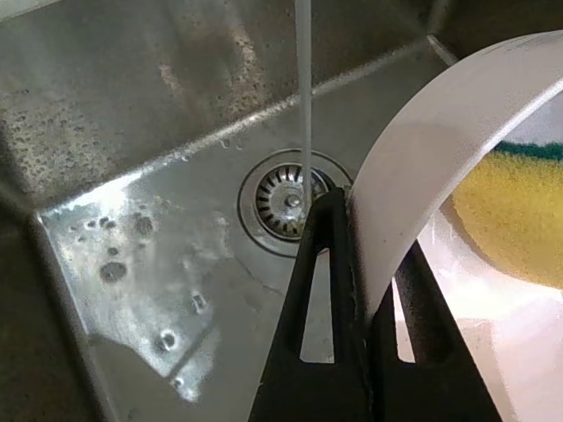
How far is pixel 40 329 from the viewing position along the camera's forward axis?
0.408 metres

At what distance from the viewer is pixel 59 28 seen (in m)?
0.365

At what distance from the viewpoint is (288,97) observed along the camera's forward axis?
55.5 centimetres

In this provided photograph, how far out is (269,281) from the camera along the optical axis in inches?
18.66

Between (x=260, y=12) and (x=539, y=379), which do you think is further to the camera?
(x=260, y=12)

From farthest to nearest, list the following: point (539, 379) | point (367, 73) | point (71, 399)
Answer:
point (367, 73) → point (71, 399) → point (539, 379)

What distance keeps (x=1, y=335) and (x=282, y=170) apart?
0.933 feet

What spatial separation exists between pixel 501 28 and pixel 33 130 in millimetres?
423

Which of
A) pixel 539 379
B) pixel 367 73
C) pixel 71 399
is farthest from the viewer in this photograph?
pixel 367 73

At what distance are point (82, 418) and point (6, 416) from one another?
0.346 ft

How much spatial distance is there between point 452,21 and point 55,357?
0.491 m

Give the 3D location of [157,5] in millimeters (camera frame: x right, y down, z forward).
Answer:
(-91, -152, 390)

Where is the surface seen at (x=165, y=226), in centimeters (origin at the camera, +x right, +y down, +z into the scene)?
(-11.0, 1.5, 50.0)

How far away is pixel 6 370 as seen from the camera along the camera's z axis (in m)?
0.326

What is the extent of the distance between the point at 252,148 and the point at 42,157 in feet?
0.637

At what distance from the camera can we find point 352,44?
535mm

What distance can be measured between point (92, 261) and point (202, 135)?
0.538 feet

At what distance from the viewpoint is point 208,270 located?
0.481 meters

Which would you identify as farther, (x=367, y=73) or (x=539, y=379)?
(x=367, y=73)

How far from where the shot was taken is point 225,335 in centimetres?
45.5

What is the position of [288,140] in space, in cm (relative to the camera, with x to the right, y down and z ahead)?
(0.8, -7.2, 53.5)

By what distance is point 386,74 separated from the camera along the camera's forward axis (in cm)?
56.1
